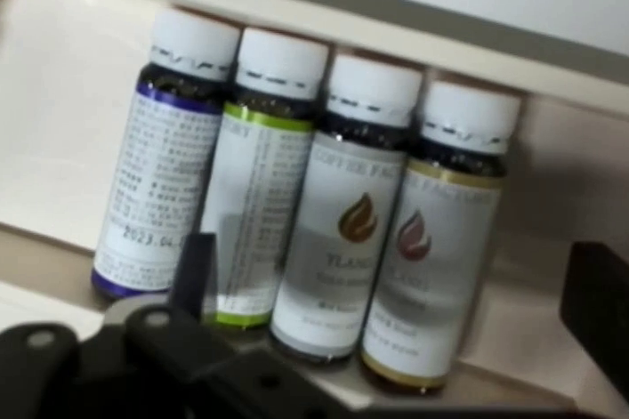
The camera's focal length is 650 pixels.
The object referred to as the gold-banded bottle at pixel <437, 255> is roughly 0.08m long.
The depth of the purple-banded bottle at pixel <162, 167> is 0.17m.
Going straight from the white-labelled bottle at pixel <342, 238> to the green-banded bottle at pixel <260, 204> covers 0.02m.
